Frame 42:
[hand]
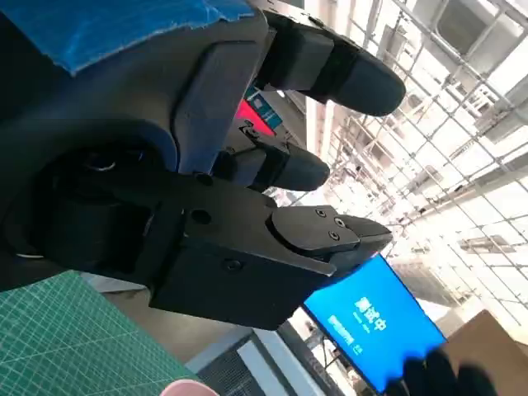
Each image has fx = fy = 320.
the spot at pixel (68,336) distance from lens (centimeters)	34.7
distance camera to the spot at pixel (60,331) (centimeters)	34.3
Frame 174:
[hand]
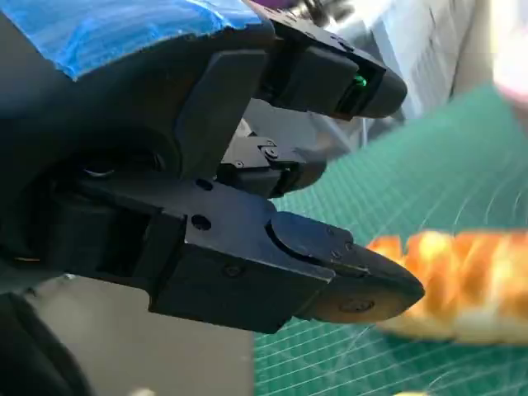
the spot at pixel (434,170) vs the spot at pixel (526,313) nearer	spot at pixel (526,313)
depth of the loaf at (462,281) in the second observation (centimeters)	16.6
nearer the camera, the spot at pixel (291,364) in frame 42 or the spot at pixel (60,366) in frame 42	spot at pixel (60,366) in frame 42
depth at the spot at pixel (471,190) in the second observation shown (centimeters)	26.8
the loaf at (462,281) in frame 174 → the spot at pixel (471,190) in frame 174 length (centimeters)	13.3
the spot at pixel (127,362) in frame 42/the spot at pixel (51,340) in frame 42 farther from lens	spot at pixel (127,362) in frame 42
